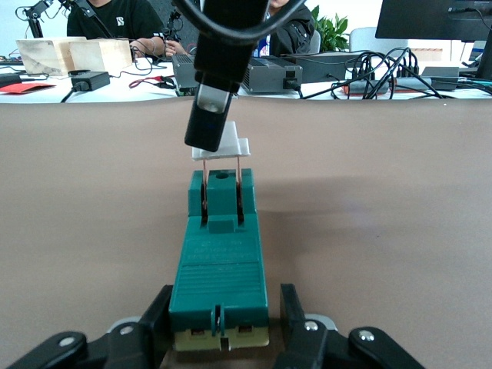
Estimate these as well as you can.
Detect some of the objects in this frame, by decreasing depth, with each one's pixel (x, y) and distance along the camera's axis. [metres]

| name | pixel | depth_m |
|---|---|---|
| wooden block | [111, 56] | 0.923 |
| wooden block | [51, 56] | 0.857 |
| black computer monitor | [463, 20] | 0.733 |
| black power adapter | [88, 81] | 0.673 |
| gray power supply box | [184, 72] | 0.663 |
| gray power supply box | [265, 74] | 0.626 |

